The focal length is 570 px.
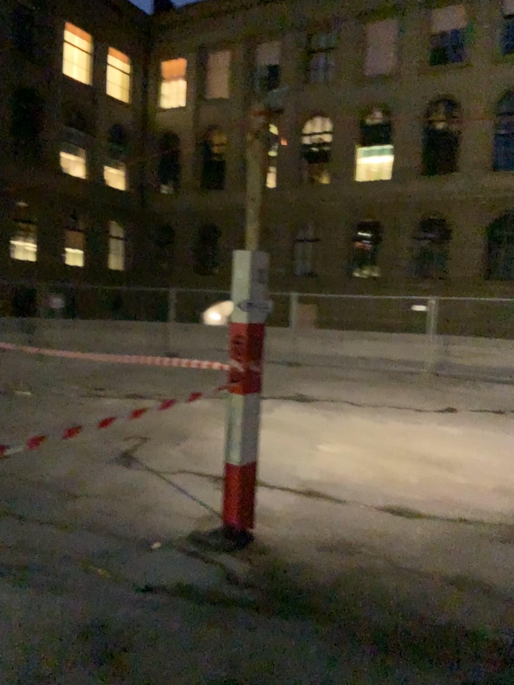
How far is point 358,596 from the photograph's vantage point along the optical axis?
3230 millimetres

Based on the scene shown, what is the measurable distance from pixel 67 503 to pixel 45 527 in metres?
0.48

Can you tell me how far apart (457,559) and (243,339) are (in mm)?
2050

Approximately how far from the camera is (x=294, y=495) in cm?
481

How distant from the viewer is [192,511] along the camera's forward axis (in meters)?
4.51

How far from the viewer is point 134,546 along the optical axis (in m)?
3.77

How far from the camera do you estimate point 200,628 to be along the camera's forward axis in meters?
2.86

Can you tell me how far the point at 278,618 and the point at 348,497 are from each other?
1.92m

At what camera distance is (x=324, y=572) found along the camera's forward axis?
11.8ft

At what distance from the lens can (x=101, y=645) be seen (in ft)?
8.82

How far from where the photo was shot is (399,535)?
4.17 metres

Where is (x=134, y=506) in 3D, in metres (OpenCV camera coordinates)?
(-0.97, 1.35, 4.54)

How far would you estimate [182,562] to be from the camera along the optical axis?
3551 millimetres

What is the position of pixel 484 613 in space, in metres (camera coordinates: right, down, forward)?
(1.26, 1.53, 3.15)

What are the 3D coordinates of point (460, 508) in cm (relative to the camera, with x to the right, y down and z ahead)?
(163, 139, 458)
